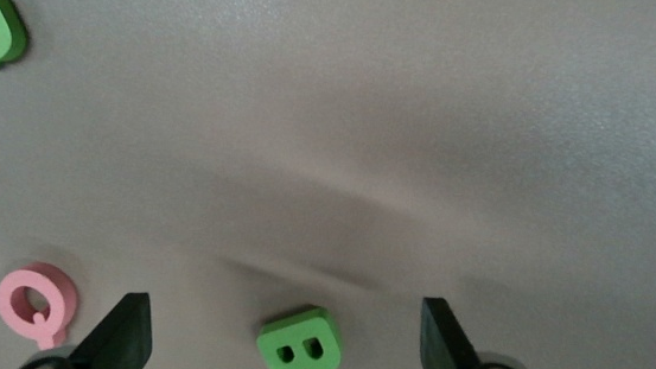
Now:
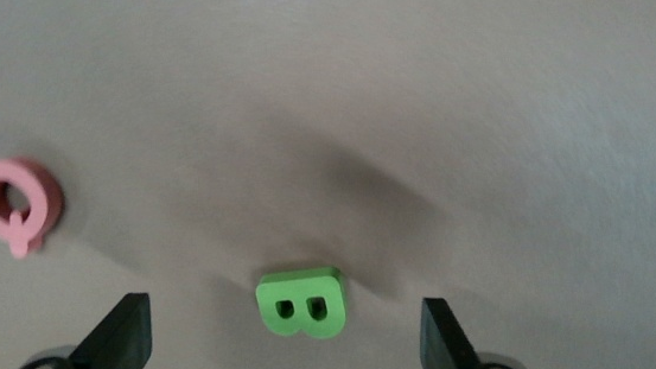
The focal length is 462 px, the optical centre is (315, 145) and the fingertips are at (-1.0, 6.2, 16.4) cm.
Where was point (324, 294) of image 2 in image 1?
[317, 334]
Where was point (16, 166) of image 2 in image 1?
[32, 272]
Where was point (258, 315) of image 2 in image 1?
[262, 364]
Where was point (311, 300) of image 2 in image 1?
[307, 342]
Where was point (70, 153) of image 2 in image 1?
[77, 251]
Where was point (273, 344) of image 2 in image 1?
out of view
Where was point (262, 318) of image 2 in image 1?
[267, 366]
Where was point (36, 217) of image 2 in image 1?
[56, 313]
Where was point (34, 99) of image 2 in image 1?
[39, 211]
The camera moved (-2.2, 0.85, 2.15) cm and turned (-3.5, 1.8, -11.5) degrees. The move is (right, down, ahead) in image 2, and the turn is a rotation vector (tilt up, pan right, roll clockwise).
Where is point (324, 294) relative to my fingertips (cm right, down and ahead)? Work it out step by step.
In image 1: (317, 334)
Lens distortion: small
Without the rotation = (317, 334) rotated by (3.5, -1.8, 11.5) degrees = (269, 298)
Disparity in x = 269 - 324 = -55 px
Pixels from centre = 269 - 315 = -46 px
Depth = (focal length * move right - pixels from centre * move ahead) / disparity = (462 * (-2.2) - (-46) * 2.15) / (-55) = (-1016.4 - (-98.9)) / (-55) = -917.5 / (-55) = 16.7 cm
Right of the camera = (x - centre x) * depth / focal length = (324 - 315) * 16.7 / 462 = 0.3 cm
Down from the camera = (y - centre y) * depth / focal length = (294 - 145) * 16.7 / 462 = 5.4 cm
Offset = (right, down, depth) - fingertips = (0.3, 5.4, 16.7) - (-1.0, 6.2, 16.4) = (1.3, -0.8, 0.3) cm
Would the fingertips close on that exact spot? yes
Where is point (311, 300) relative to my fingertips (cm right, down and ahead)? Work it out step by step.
In image 1: (307, 342)
Lens distortion: small
Without the rotation = (307, 342) rotated by (3.5, -1.8, 11.5) degrees = (257, 303)
Disparity in x = 257 - 311 = -54 px
Pixels from centre = 257 - 315 = -58 px
Depth = (focal length * move right - pixels from centre * move ahead) / disparity = (462 * (-2.2) - (-58) * 2.15) / (-54) = (-1016.4 - (-124.7)) / (-54) = -891.7 / (-54) = 16.5 cm
Right of the camera = (x - centre x) * depth / focal length = (311 - 315) * 16.5 / 462 = -0.1 cm
Down from the camera = (y - centre y) * depth / focal length = (300 - 145) * 16.5 / 462 = 5.5 cm
Offset = (right, down, depth) - fingertips = (-0.1, 5.5, 16.5) - (-1.0, 6.2, 16.4) = (0.9, -0.7, 0.1) cm
Would the fingertips close on that exact spot? yes
